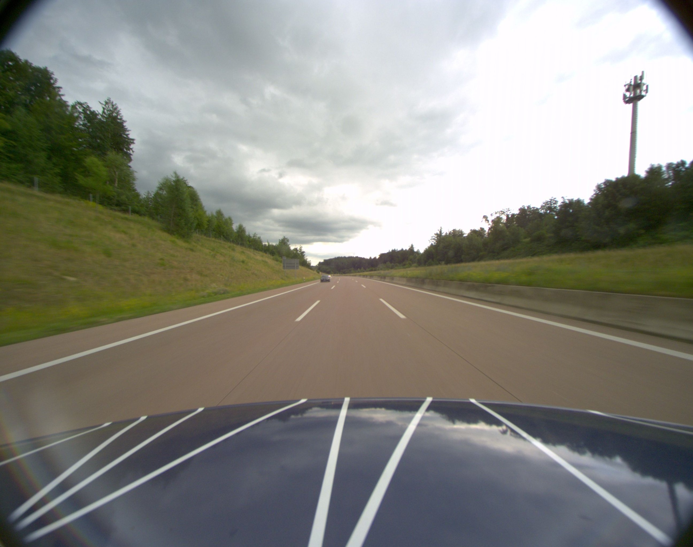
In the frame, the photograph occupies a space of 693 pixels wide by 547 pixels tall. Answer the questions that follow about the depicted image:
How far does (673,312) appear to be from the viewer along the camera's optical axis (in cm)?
495

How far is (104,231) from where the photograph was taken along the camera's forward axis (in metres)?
23.0

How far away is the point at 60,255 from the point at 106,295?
532 centimetres

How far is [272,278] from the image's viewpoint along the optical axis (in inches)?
1783

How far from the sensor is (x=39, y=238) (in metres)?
15.6

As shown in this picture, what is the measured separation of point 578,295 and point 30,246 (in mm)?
26274

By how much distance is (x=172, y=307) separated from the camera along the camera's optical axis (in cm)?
1265

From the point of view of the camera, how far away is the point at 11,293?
10.5 m

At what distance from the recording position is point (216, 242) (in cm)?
5182

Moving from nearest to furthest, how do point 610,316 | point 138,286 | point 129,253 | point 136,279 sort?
1. point 610,316
2. point 138,286
3. point 136,279
4. point 129,253

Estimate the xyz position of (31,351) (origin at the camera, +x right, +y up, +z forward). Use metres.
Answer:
(-7.82, -1.85, 6.01)

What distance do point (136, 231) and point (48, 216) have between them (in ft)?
30.9

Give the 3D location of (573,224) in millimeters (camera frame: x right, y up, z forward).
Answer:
(48344, 11036, 52182)

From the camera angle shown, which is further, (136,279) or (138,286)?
(136,279)

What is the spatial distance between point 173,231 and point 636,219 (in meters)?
74.9

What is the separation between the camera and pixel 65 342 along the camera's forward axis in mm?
6658

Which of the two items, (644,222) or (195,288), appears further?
(644,222)

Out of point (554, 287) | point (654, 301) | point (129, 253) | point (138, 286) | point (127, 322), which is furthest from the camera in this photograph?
point (129, 253)

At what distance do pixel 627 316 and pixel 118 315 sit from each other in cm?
1821

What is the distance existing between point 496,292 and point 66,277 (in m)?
22.4

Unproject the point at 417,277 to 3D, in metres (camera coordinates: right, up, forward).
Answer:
(6.78, -0.15, 23.65)

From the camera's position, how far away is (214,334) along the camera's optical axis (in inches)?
280

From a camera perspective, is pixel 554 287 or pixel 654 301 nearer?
pixel 654 301
